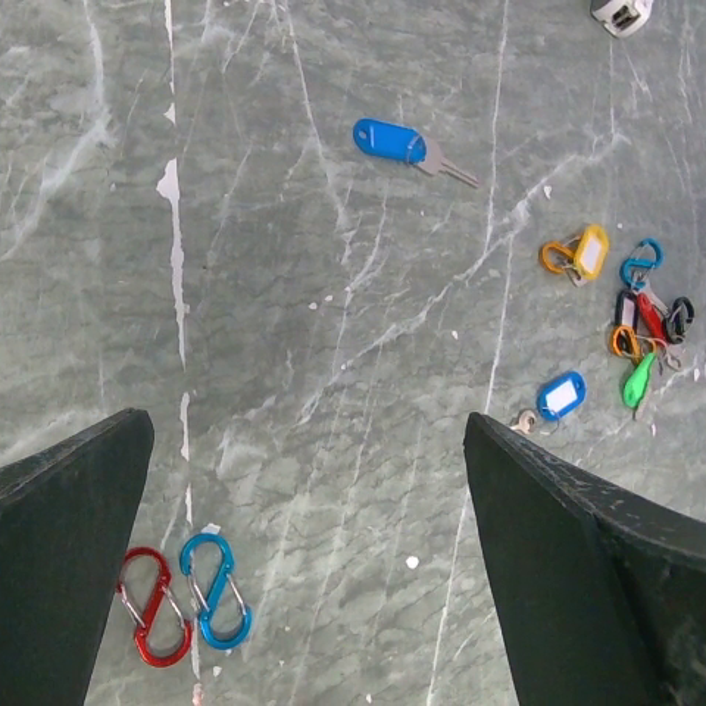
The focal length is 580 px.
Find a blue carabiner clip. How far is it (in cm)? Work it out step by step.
Position in the image: (208, 602)
Opposite edges: (198, 533), (234, 646)
Size in pixels = sqrt((234 - 198)**2 + (646 - 533)**2) = 119 px
True size ~ 5.2 cm
Distance = focal length * true size / size in pixels = 580 * 5.2 / 119 = 25.3 cm
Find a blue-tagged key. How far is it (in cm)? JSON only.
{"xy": [387, 140], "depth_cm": 33.4}
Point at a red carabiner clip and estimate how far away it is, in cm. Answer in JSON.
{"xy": [162, 584], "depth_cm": 24.3}
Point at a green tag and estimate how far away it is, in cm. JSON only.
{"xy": [633, 390], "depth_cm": 40.2}
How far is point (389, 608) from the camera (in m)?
0.296
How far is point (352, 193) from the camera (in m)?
0.324
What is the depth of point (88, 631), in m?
0.113
